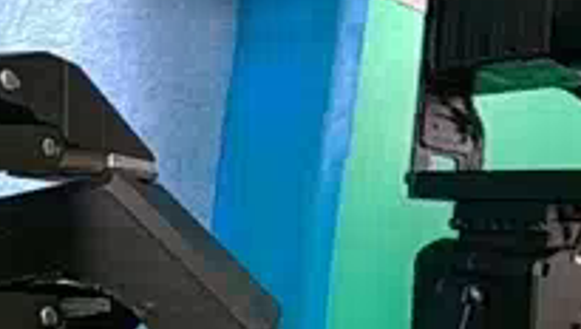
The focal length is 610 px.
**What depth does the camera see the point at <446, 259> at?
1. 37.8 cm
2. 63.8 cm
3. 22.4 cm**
3.

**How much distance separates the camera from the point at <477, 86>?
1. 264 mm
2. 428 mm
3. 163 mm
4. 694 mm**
1.

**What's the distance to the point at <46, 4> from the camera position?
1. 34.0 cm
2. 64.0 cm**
1.

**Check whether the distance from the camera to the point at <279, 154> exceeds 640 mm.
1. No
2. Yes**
1.

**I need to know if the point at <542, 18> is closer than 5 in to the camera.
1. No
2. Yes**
1.

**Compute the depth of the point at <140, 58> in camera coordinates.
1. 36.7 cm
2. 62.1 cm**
1.

